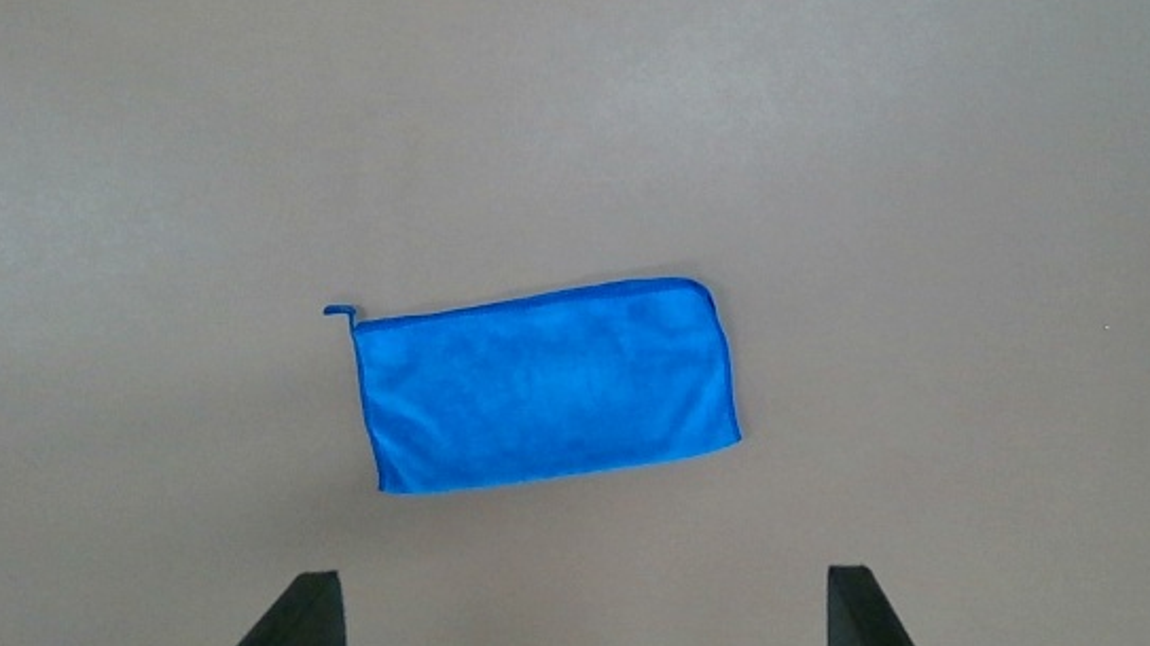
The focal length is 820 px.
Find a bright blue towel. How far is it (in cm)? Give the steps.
Location: (545, 384)
Edge pixels: (360, 401), (731, 368)
Size in pixels = √((731 - 360)² + (401 - 368)²) = 372 px
Physical size ≈ 30.2 cm
Depth = focal length × physical size / size in pixels = 820 × 30.2 / 372 = 66.6 cm
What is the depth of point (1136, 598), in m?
0.691
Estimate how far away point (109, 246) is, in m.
0.649
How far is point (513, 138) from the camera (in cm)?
64.2
